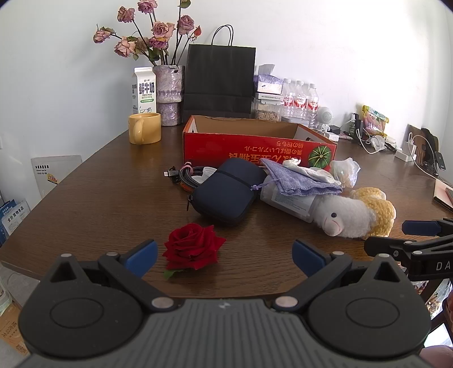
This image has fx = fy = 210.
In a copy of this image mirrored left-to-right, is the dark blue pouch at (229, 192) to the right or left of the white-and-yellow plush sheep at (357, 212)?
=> Right
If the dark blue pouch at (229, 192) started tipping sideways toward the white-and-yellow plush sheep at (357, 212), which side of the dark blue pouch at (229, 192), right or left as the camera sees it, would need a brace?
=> Right
